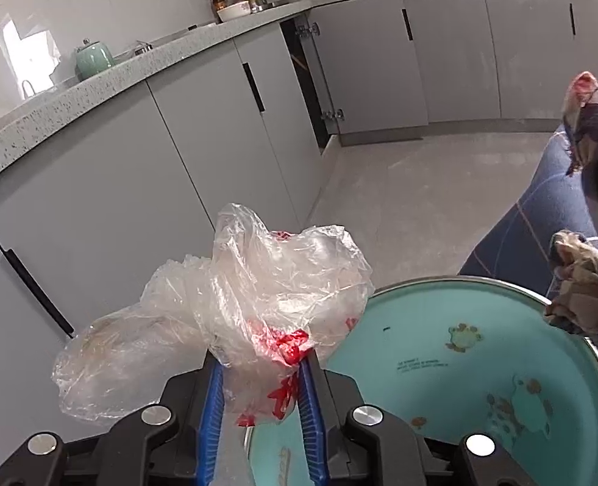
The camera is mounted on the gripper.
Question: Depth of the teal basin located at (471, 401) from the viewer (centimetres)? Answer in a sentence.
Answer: The teal basin located at (471, 401) lies at roughly 28.6 centimetres from the camera.

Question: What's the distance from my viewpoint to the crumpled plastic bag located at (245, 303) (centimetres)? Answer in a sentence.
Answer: The distance from the camera to the crumpled plastic bag located at (245, 303) is 11.0 centimetres.

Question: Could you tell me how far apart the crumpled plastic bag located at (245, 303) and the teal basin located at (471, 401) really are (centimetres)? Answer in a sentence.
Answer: The distance of the crumpled plastic bag located at (245, 303) from the teal basin located at (471, 401) is about 27.3 centimetres.

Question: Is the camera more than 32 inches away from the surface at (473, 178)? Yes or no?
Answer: yes

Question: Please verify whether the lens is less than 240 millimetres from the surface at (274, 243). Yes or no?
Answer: yes

